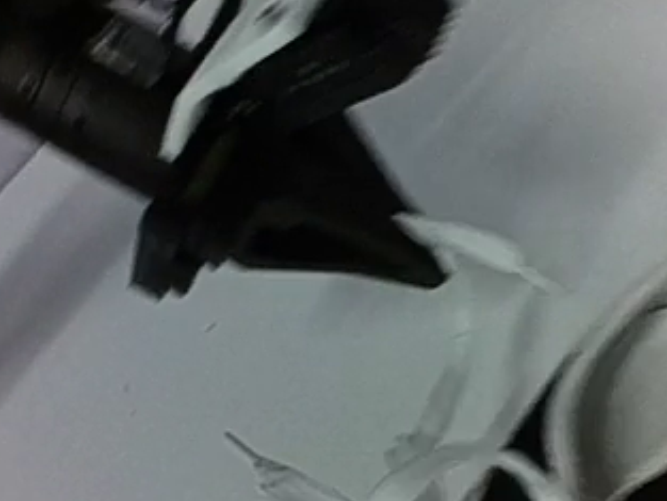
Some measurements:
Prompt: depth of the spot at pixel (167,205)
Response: 226 millimetres.

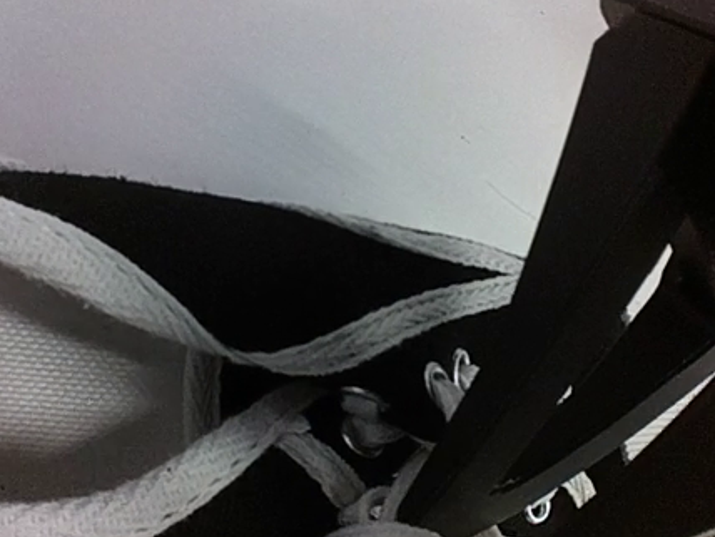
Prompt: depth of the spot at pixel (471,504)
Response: 83 millimetres.

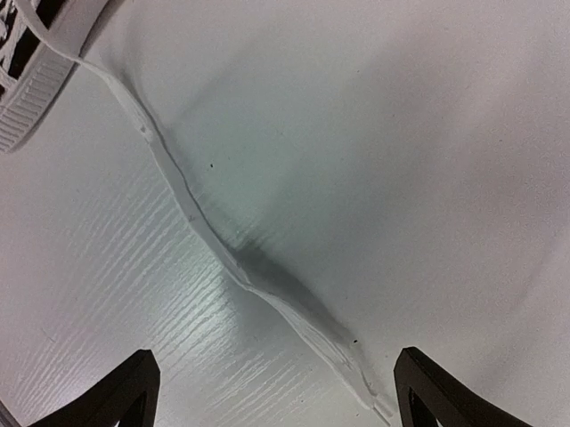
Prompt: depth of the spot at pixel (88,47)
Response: 145 millimetres.

